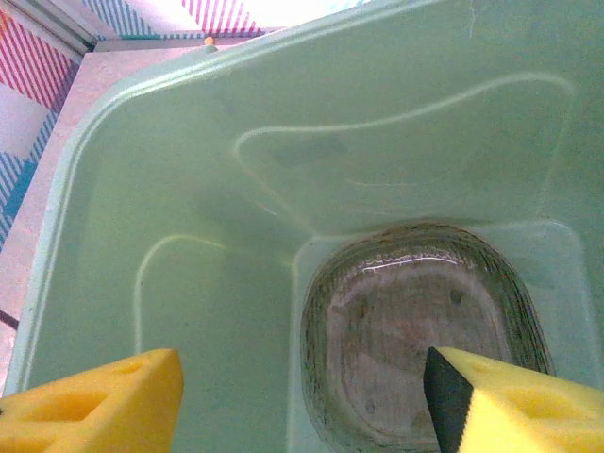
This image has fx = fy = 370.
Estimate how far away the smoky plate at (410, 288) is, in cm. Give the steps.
Physical size: about 16.3 cm
Edges: (302, 377), (531, 300)
Size in the image = sqrt((531 - 302)^2 + (377 - 300)^2) = 242 px
Distance from the camera = focal length * physical size / size in the image = 370 * 16.3 / 242 = 24.9 cm
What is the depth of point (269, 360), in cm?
26.2
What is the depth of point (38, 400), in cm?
6.6
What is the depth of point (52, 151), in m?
0.512
